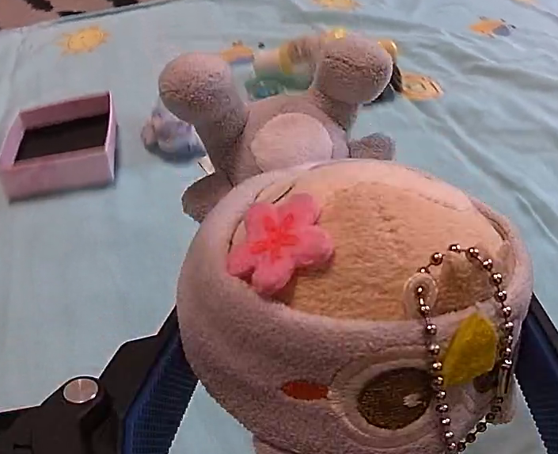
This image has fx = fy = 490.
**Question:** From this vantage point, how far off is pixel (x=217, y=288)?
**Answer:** Roughly 8.5 cm.

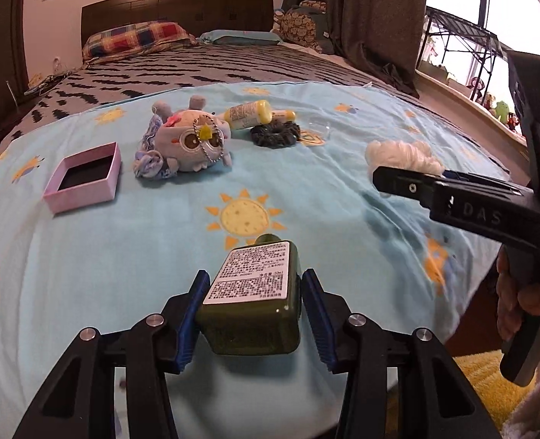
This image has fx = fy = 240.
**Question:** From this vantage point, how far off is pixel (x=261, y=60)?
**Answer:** Roughly 77.2 cm.

